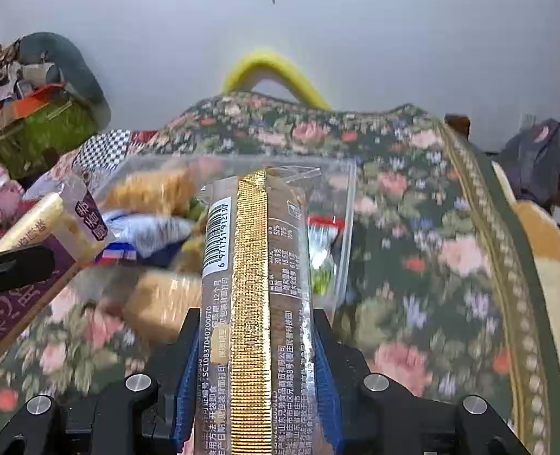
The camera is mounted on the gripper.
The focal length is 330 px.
- The spot at pixel (100, 313) or the spot at pixel (418, 8), farther from camera?
= spot at pixel (418, 8)
- Of the two, the spot at pixel (330, 303) and the spot at pixel (225, 119), which is closest to the camera?
= spot at pixel (330, 303)
- Depth check: is the spot at pixel (159, 147) in front of the spot at pixel (151, 327) from the camera's point of view? Return a boolean.
= False
